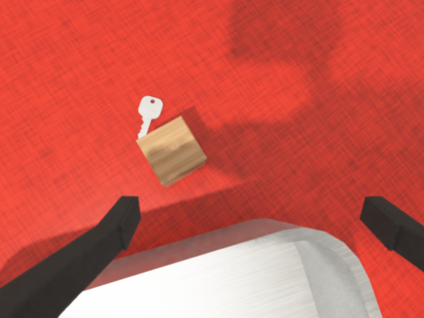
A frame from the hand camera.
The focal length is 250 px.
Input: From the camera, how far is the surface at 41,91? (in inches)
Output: Its depth is about 8.3 inches.
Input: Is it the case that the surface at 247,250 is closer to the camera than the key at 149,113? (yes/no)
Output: yes
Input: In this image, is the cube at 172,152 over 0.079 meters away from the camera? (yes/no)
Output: yes
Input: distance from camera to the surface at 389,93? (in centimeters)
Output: Looks like 24.3 centimeters.
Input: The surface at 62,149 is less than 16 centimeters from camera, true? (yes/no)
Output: no
